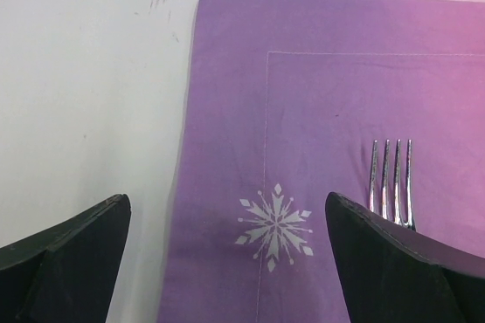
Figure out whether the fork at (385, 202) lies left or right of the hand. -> Going by the photo, right.
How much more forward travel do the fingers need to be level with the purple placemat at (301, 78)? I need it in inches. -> Around 3.6 inches forward.
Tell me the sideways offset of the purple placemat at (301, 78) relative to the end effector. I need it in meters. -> Estimate: 0.046 meters to the right.
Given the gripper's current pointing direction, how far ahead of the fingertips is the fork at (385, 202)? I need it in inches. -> The fork at (385, 202) is 0.7 inches ahead.
